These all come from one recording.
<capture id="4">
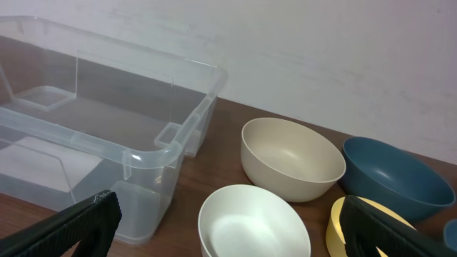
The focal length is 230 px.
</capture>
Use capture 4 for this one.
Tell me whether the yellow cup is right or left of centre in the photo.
right
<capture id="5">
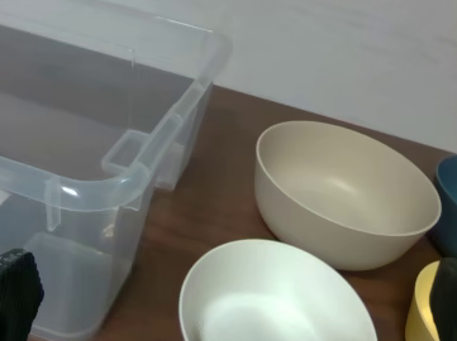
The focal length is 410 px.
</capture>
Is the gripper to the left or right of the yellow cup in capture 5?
left
